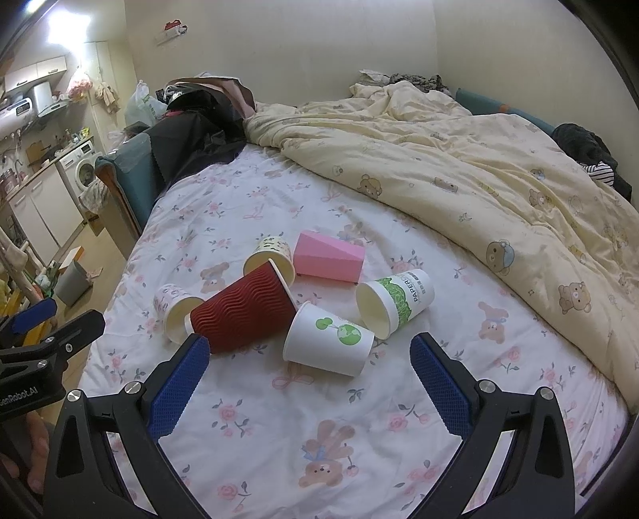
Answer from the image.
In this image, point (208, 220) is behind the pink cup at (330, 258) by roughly 6.4 in.
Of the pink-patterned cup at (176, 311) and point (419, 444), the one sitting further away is the pink-patterned cup at (176, 311).
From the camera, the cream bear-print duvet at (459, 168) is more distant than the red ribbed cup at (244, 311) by 7.4 in.
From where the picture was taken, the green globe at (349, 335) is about 9.2 in away.
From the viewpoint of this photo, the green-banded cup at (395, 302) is 9.9 in away.
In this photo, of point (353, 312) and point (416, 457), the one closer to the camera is point (416, 457).
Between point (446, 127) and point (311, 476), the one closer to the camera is point (311, 476).
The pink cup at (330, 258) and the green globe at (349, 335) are 5.0 in apart.
